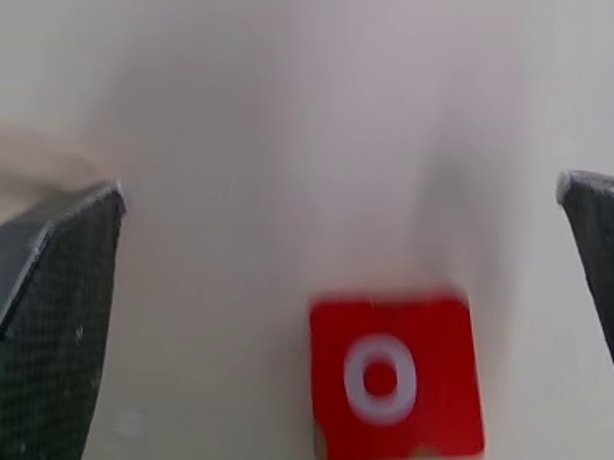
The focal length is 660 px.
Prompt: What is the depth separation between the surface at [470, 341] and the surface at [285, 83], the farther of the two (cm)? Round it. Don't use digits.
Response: two centimetres

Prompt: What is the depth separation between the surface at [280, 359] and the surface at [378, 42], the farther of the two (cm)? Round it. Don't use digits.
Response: two centimetres

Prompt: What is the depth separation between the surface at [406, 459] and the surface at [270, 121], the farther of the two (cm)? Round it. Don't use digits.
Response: two centimetres

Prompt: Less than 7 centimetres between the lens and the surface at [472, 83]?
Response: no

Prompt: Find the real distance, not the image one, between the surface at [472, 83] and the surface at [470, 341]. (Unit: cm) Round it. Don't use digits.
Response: six centimetres

